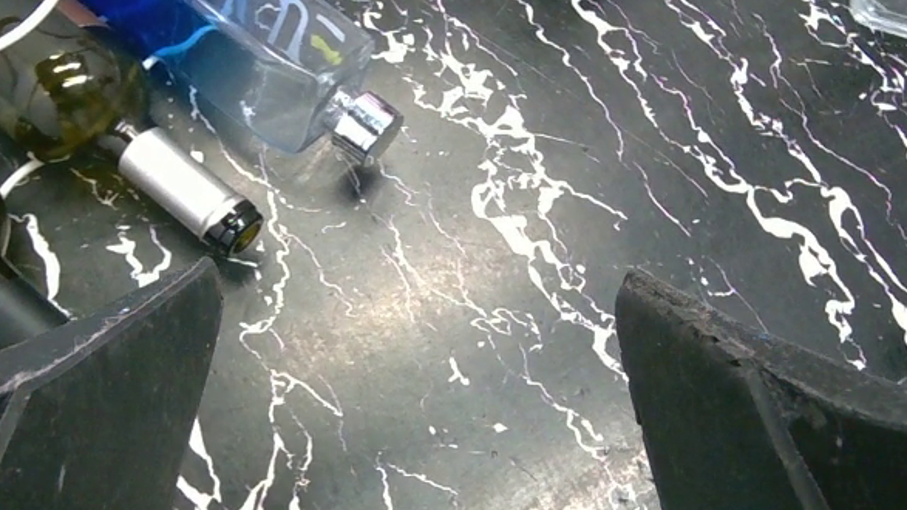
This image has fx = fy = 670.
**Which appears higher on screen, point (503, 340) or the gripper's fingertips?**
the gripper's fingertips

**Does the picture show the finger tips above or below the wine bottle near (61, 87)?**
below

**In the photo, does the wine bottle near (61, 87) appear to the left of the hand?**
yes

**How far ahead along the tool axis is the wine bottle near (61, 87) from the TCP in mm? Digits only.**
155

